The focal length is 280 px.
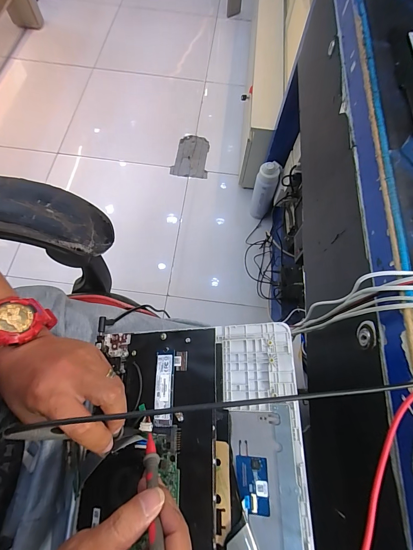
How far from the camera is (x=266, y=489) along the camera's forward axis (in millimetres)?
242

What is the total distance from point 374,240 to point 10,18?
2323 mm

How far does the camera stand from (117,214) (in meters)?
1.454

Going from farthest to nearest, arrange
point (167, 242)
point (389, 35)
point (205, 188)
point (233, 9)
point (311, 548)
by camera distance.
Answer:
point (233, 9)
point (167, 242)
point (205, 188)
point (389, 35)
point (311, 548)

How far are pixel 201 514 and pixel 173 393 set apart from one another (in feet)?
0.344

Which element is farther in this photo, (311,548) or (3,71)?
(3,71)

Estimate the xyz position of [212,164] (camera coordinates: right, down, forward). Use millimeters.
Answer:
(28, -525, 1336)

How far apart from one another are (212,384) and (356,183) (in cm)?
28.5

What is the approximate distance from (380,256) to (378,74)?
0.238 meters

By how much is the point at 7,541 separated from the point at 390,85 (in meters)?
0.656

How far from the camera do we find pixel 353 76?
380 mm

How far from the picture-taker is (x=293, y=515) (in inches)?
8.94

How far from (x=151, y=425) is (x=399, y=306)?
0.854 feet

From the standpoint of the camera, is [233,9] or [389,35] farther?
[233,9]

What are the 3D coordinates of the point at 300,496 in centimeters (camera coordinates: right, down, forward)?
(7.7, 18.1, 23.0)

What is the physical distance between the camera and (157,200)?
4.602ft

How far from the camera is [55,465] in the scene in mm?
313

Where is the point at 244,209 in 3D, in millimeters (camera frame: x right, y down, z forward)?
(184, -312, 1344)

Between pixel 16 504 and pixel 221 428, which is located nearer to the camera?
pixel 221 428

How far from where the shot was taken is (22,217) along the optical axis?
1.094 ft

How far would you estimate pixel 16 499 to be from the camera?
29.9cm

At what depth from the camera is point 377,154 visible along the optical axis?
0.300 meters

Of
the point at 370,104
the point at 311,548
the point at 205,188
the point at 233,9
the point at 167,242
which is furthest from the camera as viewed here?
the point at 233,9
